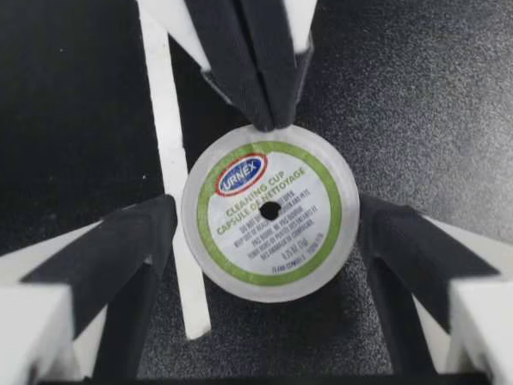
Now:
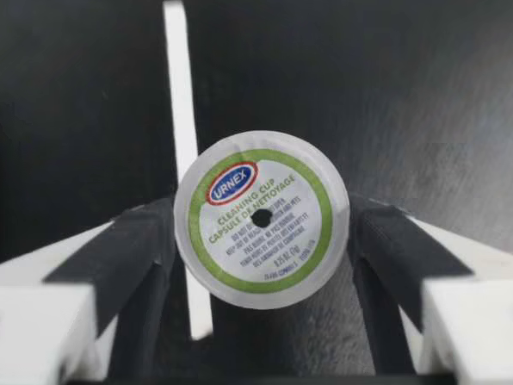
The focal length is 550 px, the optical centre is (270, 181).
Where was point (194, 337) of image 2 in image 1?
[189, 336]
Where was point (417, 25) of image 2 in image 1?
out of view
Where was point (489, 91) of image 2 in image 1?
out of view
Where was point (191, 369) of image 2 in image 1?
[188, 370]
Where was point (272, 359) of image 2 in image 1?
[280, 358]
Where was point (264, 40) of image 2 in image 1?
out of view
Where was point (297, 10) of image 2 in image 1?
out of view
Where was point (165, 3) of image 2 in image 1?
out of view
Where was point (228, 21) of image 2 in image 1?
out of view
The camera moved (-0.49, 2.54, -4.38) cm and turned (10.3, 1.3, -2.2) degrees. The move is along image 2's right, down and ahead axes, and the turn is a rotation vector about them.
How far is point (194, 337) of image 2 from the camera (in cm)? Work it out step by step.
Same point in image 1: (189, 336)
Lens distortion: small
With the camera's turn undone = (189, 336) rotated by (-10.3, -1.3, 2.2) degrees = (162, 447)
Parallax in y = 447 - 337 = 110 px
Pixels from centre = 447 - 181 = 266 px
Depth = (focal length × move down - pixels from centre × move ahead) / parallax = (550 × 2.54 - 266 × (-4.38)) / 110 = (1397 - (-1165.08)) / 110 = 2562.08 / 110 = 23.3 cm
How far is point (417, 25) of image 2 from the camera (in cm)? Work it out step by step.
Same point in image 1: out of view, so can't triangulate
Estimated depth ≈ 25.1 cm
